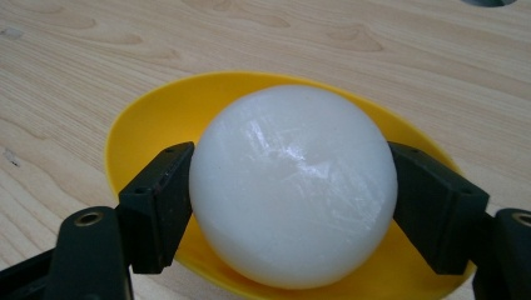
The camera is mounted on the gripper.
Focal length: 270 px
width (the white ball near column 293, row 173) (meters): 0.056
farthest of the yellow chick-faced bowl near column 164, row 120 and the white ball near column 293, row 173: yellow chick-faced bowl
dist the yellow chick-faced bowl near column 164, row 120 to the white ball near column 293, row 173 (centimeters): 6.9
